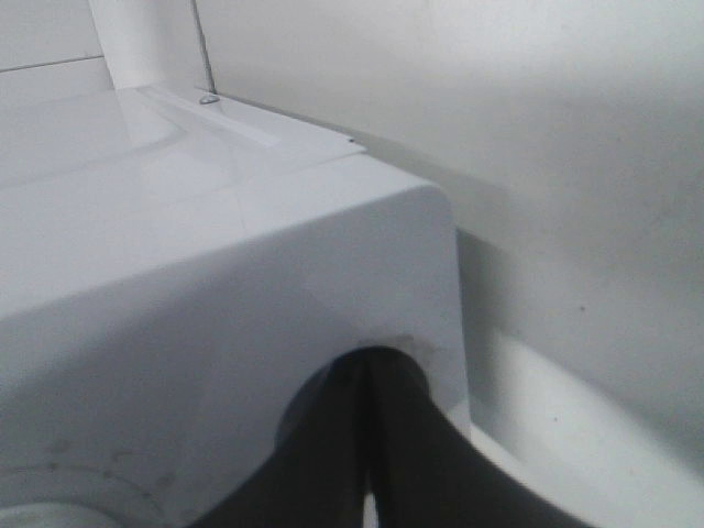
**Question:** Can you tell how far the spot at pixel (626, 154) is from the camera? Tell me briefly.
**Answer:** That's 89mm.

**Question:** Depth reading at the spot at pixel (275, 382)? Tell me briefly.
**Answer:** Estimated at 96mm.

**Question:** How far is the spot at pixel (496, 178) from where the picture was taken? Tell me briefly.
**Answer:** Depth: 118mm.

